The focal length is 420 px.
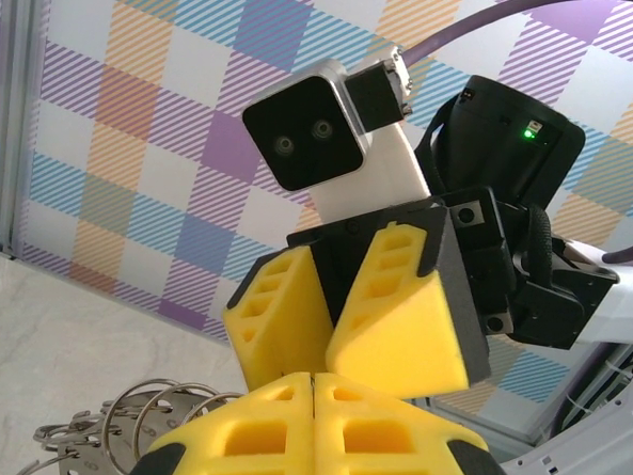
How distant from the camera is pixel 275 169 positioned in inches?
7.17

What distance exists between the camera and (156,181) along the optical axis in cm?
67.2

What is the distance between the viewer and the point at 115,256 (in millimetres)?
732

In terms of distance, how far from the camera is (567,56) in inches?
21.55

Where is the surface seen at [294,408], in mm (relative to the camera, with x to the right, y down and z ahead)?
(-4, 30, 74)

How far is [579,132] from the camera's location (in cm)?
22.0

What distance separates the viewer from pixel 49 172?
2.245ft

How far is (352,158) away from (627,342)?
0.830 feet

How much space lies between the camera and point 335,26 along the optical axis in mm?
562

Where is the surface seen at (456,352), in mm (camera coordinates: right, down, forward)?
(37, 31, 111)

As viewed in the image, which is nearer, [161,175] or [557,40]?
[557,40]

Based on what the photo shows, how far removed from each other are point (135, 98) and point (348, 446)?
2.190ft

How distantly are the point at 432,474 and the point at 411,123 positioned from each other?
0.589m

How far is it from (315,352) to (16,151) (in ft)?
2.343

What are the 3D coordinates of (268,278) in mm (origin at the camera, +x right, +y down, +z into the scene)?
(-18, 15, 156)

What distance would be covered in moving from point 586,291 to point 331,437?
25.0 centimetres

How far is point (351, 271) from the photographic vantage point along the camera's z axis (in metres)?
0.180

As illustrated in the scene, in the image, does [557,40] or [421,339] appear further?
[557,40]

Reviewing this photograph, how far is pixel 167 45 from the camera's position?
1.945 feet

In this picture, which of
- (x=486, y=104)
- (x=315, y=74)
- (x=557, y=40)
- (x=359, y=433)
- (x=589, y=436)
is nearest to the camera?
(x=359, y=433)

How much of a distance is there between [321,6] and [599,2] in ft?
1.137

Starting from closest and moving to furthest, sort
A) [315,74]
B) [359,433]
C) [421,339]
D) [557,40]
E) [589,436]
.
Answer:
[359,433] → [421,339] → [315,74] → [589,436] → [557,40]

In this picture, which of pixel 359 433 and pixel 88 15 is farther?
pixel 88 15
